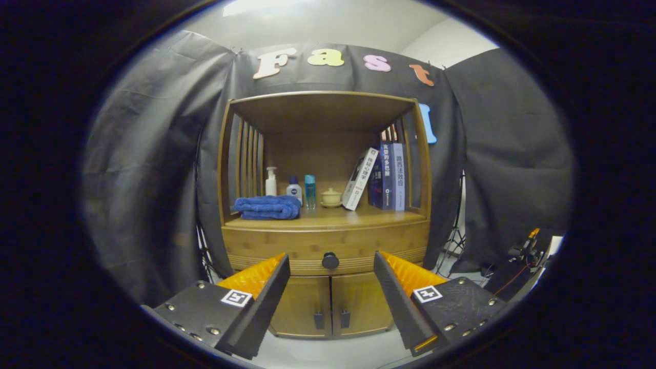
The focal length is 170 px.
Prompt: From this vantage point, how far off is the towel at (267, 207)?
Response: about 41.6 cm

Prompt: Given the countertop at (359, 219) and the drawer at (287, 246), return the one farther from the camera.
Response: the countertop

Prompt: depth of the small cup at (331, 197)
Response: about 62.4 cm

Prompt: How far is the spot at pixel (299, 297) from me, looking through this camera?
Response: about 36.7 cm

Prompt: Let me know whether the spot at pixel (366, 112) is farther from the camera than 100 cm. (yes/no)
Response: no

